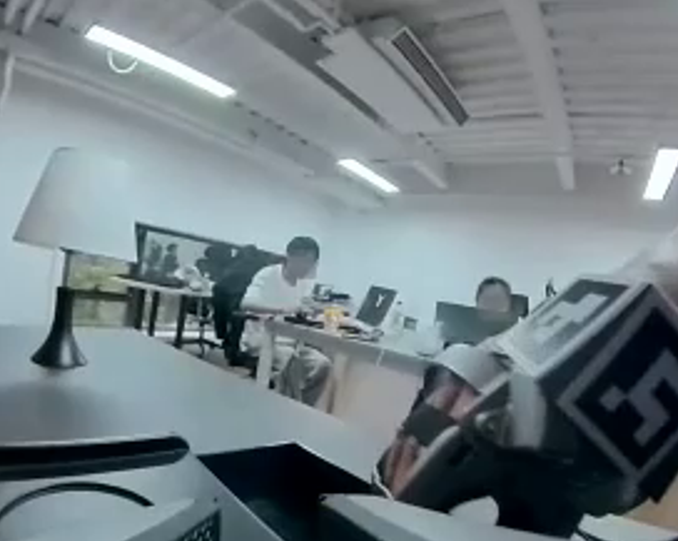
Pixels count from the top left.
Who is nearer to the camera, the point at 143,120 or the point at 38,385?
point at 38,385
Depth reading at the point at 307,48 in cm? Leave out the unit.
267
How far off is the point at 88,33 from whoever took this picture in cm? Leave out the unit.
187
